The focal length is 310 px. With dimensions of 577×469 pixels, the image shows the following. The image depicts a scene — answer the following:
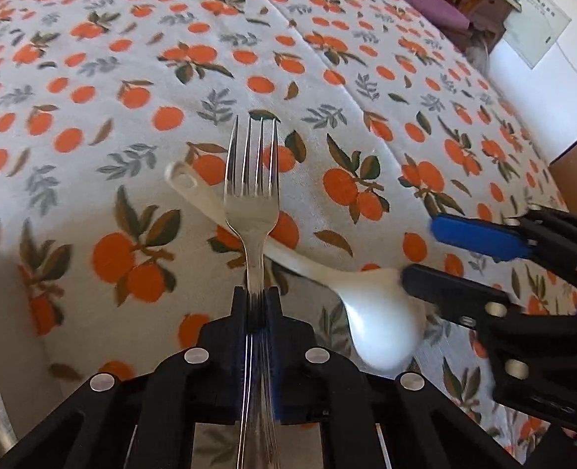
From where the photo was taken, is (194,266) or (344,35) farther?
(344,35)

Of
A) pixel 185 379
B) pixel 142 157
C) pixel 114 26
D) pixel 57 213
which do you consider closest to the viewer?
pixel 185 379

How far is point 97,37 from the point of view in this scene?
19.7cm

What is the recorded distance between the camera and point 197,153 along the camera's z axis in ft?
0.577

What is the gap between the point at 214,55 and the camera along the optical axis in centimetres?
21.5

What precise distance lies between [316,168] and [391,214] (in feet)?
0.192

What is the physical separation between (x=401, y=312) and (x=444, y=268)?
0.070 meters

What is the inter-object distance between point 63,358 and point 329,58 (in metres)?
0.304

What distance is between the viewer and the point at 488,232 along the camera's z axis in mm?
138

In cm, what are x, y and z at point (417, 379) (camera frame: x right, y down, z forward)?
(3.6, 3.9, 7.2)

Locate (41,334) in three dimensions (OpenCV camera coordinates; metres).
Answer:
(-0.125, 0.054, 0.113)

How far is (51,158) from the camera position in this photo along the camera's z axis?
0.148 meters

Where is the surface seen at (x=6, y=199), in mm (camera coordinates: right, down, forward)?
(-176, -20, 130)

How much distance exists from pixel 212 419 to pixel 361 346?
0.324 feet

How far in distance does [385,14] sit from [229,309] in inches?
17.17

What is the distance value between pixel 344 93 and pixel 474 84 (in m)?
0.251

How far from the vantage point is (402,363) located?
15.7cm

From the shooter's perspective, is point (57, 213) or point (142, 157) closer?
point (57, 213)

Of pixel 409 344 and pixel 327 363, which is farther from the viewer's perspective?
pixel 409 344

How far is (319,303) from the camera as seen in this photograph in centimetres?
16.1

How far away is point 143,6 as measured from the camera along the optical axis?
22.8cm

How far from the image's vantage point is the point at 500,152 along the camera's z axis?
0.275m

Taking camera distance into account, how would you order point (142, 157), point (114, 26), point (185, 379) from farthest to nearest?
point (114, 26) > point (142, 157) > point (185, 379)
